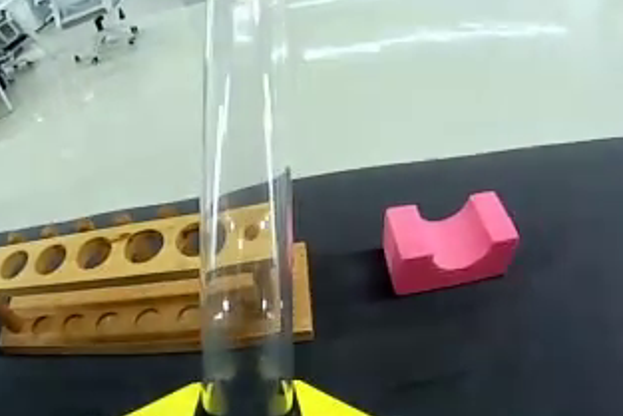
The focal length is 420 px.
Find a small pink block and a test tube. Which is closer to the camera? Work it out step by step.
Small pink block: pixel (468, 247), depth ≈ 23.8 cm
Test tube: pixel (247, 44), depth ≈ 9.7 cm
Depths: 9.7 < 23.8
Closer: test tube
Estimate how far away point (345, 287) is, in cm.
26.6
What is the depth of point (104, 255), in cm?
22.1
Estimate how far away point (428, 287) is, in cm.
24.7
